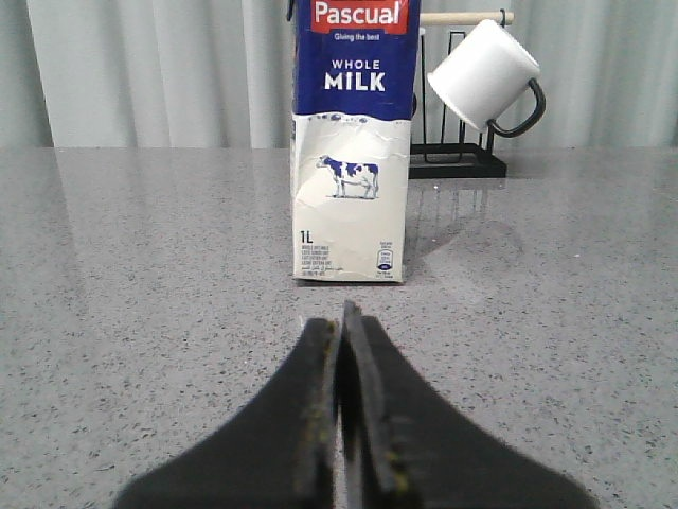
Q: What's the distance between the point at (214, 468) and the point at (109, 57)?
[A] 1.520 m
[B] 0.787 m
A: B
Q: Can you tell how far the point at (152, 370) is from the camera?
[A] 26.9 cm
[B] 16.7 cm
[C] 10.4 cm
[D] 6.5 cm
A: A
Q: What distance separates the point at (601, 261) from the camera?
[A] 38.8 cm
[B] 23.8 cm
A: A
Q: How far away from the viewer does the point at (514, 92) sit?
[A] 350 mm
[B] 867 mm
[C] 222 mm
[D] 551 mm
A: D
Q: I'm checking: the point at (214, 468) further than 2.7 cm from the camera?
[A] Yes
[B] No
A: A
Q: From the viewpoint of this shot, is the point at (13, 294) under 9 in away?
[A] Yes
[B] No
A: B
